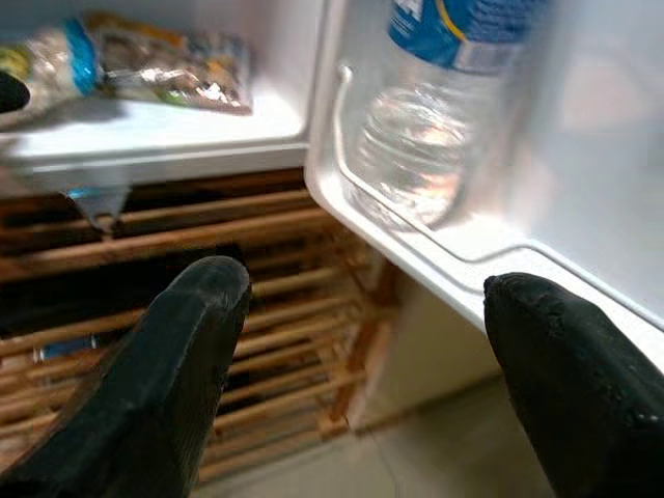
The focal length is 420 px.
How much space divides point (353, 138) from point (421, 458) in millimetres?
822

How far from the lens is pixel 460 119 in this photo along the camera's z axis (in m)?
0.198

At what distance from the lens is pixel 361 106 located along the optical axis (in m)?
0.233

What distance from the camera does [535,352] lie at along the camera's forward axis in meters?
0.078

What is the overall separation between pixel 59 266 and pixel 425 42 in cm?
28.0

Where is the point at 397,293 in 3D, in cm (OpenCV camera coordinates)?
(8.4, 6.3, 54.8)

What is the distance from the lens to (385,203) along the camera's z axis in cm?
25.1

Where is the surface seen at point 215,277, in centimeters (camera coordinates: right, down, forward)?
(-2.4, 0.7, 8.4)

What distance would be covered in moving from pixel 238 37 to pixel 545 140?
0.366 meters

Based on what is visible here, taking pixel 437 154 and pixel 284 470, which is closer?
pixel 437 154

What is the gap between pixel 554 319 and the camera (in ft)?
0.237

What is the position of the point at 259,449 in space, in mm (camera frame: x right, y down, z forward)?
(-148, 413, 841)

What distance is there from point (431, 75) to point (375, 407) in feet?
2.343

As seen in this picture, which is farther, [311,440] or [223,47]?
[311,440]

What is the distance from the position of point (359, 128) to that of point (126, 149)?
0.202 meters

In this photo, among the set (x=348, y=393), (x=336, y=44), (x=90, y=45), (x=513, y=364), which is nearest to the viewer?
(x=513, y=364)

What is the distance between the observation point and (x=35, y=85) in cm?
32.3

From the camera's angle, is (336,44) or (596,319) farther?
(336,44)

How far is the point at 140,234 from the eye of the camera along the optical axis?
32.5 centimetres

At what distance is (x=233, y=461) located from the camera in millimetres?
827

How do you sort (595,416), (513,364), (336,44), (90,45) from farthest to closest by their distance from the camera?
(90,45) > (336,44) > (513,364) > (595,416)

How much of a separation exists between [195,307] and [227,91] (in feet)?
1.191

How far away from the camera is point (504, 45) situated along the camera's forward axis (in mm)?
167
